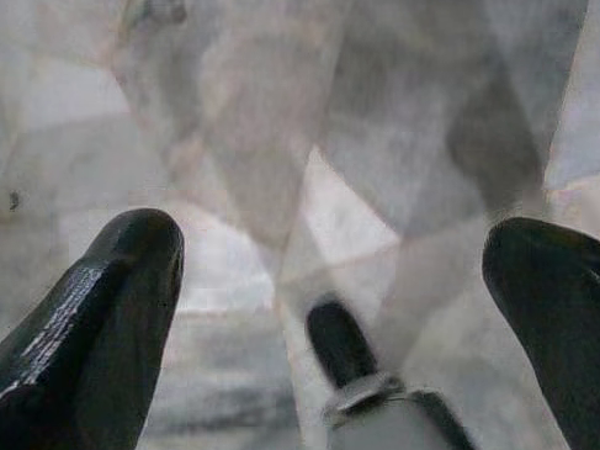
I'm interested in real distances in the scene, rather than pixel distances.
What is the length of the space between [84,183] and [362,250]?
0.40m

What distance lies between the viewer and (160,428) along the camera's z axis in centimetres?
67.7

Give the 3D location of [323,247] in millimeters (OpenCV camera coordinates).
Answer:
(31, 30, 673)

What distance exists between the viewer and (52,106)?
700 millimetres

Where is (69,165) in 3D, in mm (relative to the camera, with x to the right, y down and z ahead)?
(-321, -83, 697)

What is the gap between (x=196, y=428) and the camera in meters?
0.67

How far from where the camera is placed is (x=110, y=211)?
2.264 feet

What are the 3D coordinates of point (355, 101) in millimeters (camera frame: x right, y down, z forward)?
(75, -168, 673)

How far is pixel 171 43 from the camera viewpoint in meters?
0.69

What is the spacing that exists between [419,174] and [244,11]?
13.00 inches

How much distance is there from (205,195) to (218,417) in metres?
0.30

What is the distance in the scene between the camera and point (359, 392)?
30.7cm

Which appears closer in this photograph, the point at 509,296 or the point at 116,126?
the point at 509,296

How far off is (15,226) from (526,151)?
2.329ft

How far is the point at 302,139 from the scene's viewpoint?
677 millimetres

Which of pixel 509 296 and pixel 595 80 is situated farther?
pixel 595 80

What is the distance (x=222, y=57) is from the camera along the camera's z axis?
68.6 centimetres

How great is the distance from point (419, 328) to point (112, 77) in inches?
21.46

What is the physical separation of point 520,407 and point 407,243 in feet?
0.86

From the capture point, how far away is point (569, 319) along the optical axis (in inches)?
3.02

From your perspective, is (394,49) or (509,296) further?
(394,49)
